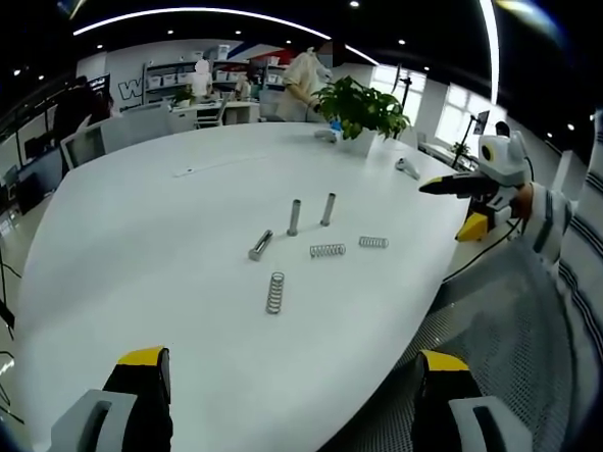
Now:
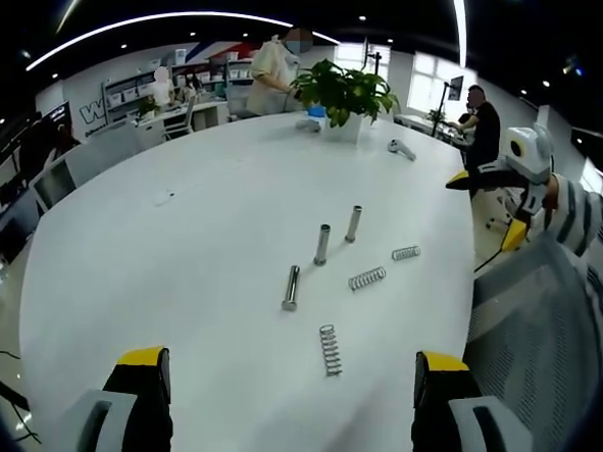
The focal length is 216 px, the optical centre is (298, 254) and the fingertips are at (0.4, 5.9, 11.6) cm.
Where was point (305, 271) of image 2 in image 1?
[277, 237]
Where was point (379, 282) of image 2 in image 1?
[338, 256]
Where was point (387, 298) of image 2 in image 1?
[342, 271]
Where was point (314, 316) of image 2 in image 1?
[273, 269]
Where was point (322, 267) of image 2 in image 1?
[293, 237]
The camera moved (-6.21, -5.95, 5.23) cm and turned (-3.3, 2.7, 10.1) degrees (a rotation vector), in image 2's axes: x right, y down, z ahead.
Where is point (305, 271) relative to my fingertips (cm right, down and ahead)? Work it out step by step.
In image 1: (277, 237)
Lens distortion: small
Without the rotation = (277, 237) rotated by (3.3, -2.7, -10.1) degrees = (263, 229)
Disparity in x = 263 − 305 = -42 px
Pixels from centre = 263 − 298 = -35 px
Depth = (focal length × move right − pixels from centre × move ahead) / disparity = (216 × (-6.21) − (-35) × 5.23) / (-42) = (-1341.36 − (-183.05)) / (-42) = -1158.31 / (-42) = 27.6 cm
Right of the camera = (x − centre x) × depth / focal length = (305 − 298) × 27.6 / 216 = 0.9 cm
Down from the camera = (y − centre y) × depth / focal length = (271 − 254) × 27.6 / 216 = 2.2 cm
From the fingertips = (right, down, depth) − fingertips = (0.9, 2.2, 27.6) − (0.4, 5.9, 11.6) = (0.5, -3.7, 16.0) cm
Between the fingers? no
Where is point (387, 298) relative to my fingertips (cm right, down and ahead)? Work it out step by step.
In image 1: (342, 271)
Lens distortion: too large to triangulate
Depth by eye ≈ 25.1 cm
Right of the camera ≈ 11.1 cm
Down from the camera ≈ 5.5 cm
From the fingertips = (right, down, depth) − fingertips = (11.1, 5.5, 25.1) − (0.4, 5.9, 11.6) = (10.7, -0.4, 13.5) cm
Between the fingers? no
